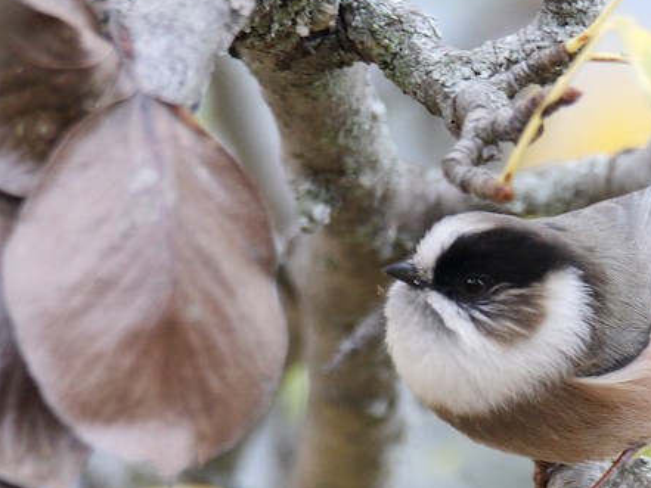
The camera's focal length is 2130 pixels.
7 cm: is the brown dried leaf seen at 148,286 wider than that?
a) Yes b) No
b) No
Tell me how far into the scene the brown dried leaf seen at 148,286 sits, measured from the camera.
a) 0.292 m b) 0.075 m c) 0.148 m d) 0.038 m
a) 0.292 m
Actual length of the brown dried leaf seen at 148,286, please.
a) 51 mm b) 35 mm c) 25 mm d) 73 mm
a) 51 mm
